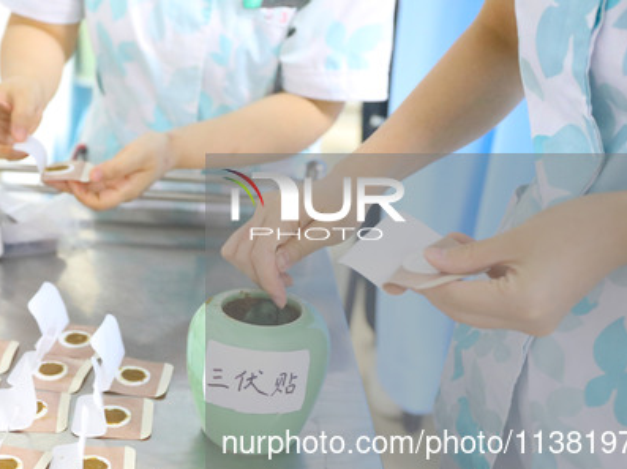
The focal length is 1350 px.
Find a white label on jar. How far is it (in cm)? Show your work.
Position in the image: (255, 379)
Endpoints: (204, 373), (305, 384)
Span in pixels = sqrt((305 - 204)^2 + (384 - 373)^2) = 102 px
Physical span ≈ 8.0 cm
Distance = focal length * physical span / span in pixels = 1350 * 8.0 / 102 = 105.9 cm
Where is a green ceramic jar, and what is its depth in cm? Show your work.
Position in the image: (255, 367)
Endpoints: (239, 452), (266, 294)
Span in pixels = sqrt((266 - 239)^2 + (452 - 294)^2) = 160 px
Physical span ≈ 12.7 cm
Distance = focal length * physical span / span in pixels = 1350 * 12.7 / 160 = 107.2 cm
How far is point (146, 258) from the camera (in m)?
1.387
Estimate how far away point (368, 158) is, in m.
1.175
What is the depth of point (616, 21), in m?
0.935
